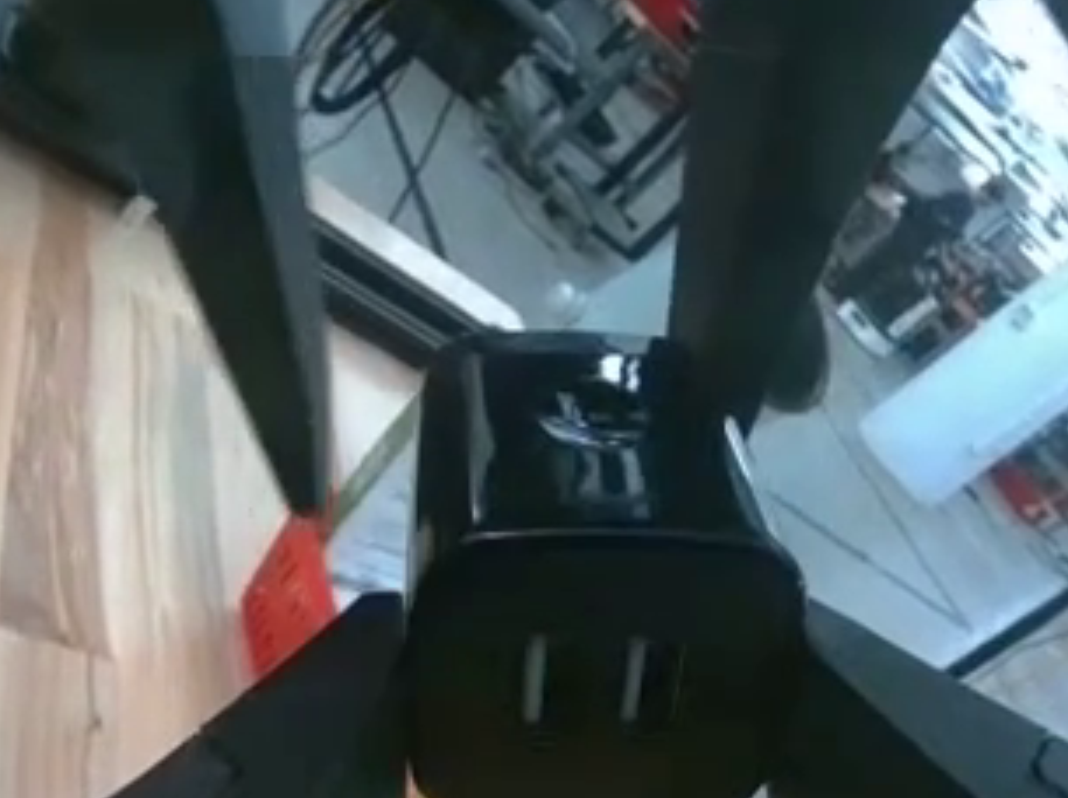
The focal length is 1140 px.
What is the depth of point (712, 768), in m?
0.098
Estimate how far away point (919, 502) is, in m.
3.870
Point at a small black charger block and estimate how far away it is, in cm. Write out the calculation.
Pixel: (607, 596)
Endpoints: (411, 579), (800, 579)
Apparent size = 800 - 411 = 389 px
Real size: about 3.1 cm
Distance = focal length * real size / apparent size = 1140 * 3.1 / 389 = 9.1 cm
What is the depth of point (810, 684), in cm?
8.9
